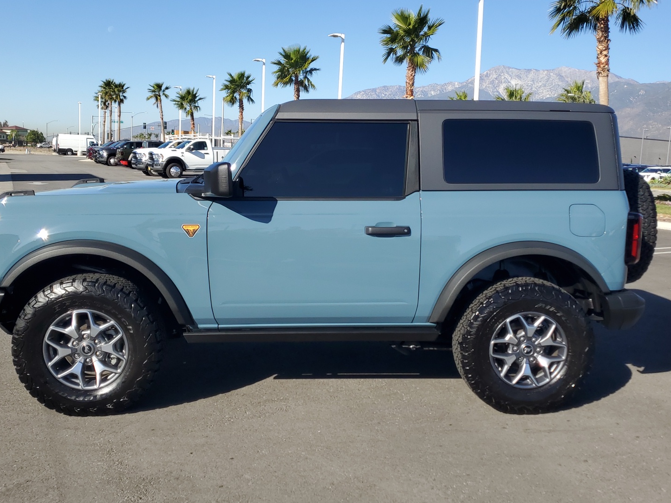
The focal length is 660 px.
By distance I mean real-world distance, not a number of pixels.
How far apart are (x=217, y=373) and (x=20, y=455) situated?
62.8 inches

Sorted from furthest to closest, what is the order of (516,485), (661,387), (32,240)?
1. (661,387)
2. (32,240)
3. (516,485)

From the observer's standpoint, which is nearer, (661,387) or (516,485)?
(516,485)

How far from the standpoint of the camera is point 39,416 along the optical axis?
13.4ft

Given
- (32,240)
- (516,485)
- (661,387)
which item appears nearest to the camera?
(516,485)

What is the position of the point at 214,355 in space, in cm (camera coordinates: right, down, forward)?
(-97, 84, 537)

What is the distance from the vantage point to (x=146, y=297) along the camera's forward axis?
4085 mm

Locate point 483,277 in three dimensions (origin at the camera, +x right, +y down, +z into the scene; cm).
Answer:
(101, 18, 450)

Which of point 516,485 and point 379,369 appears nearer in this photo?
point 516,485

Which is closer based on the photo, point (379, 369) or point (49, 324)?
point (49, 324)

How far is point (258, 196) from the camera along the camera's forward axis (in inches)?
158

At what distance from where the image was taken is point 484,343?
4.07m

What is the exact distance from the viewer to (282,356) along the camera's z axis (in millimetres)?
5368

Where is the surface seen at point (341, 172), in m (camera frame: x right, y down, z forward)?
(0.04, -0.48, 4.07)

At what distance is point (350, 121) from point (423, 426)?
1914 mm

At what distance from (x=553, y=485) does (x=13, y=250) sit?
329 cm

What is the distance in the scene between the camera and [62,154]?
2962 inches

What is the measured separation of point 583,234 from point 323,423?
198 centimetres

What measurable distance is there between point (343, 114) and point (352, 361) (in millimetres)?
2067

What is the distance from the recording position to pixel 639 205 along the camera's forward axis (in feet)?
15.1

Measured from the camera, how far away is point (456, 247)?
405 centimetres

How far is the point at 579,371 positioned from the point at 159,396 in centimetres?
273

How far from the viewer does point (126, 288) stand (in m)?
3.98
